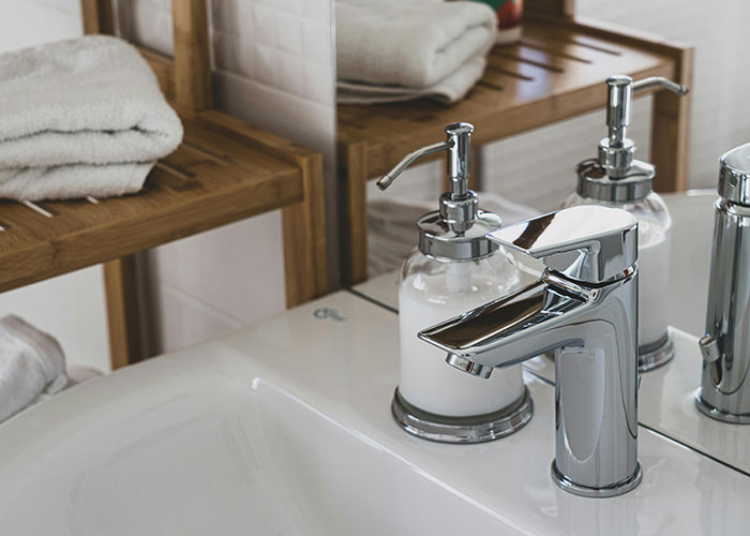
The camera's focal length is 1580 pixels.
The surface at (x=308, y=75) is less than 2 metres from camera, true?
Yes.
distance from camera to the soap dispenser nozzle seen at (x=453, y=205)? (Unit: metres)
Around 0.903 metres.
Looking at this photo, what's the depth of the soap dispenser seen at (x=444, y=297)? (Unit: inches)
Around 36.5 inches.
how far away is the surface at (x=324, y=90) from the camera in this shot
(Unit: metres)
Around 1.124 metres.
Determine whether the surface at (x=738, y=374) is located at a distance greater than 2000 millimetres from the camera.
No.
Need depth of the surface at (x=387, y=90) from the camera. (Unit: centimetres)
Around 111.9 centimetres.
